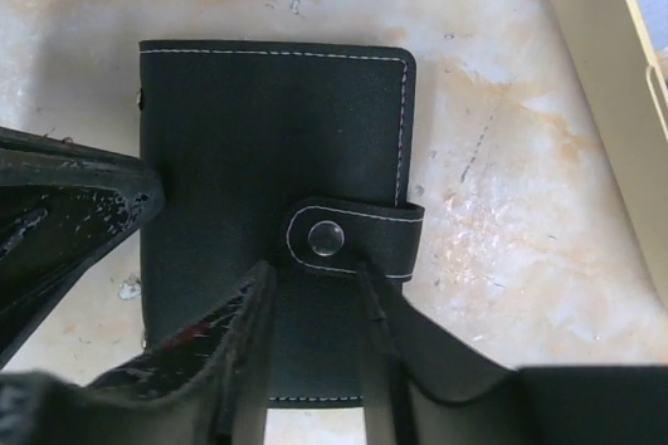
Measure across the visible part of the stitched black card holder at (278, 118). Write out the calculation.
Real span ≈ 10.6 cm
Edge pixels: (281, 43), (281, 405)
Apparent span = 405 - 43 = 362 px
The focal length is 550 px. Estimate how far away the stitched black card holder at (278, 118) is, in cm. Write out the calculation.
Depth = focal length × real span / apparent span = 550 × 10.6 / 362 = 16.1 cm
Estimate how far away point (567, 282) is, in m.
0.175
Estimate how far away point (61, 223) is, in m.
0.122
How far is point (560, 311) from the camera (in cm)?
17.6
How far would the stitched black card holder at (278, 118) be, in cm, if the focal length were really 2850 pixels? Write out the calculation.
Depth = focal length × real span / apparent span = 2850 × 10.6 / 362 = 83.5 cm
